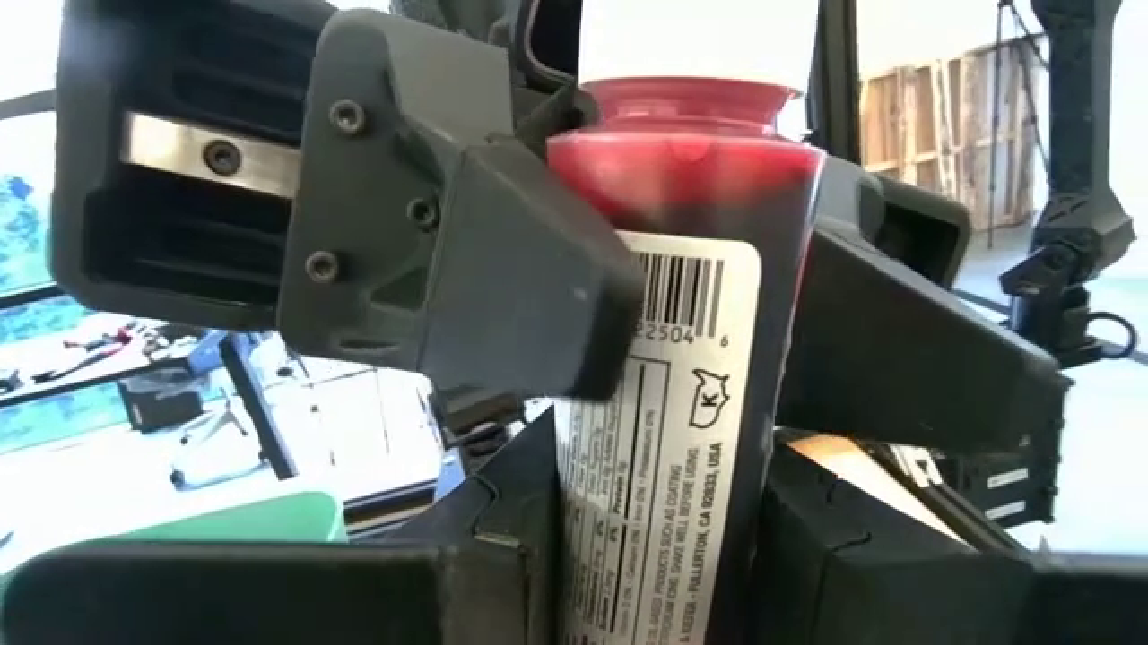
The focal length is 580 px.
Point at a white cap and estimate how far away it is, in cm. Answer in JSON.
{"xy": [695, 38], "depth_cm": 5.8}
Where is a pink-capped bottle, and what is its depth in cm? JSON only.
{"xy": [684, 167], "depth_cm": 5.8}
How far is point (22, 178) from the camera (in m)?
2.682
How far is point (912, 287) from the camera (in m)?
0.075
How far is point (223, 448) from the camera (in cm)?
267.9
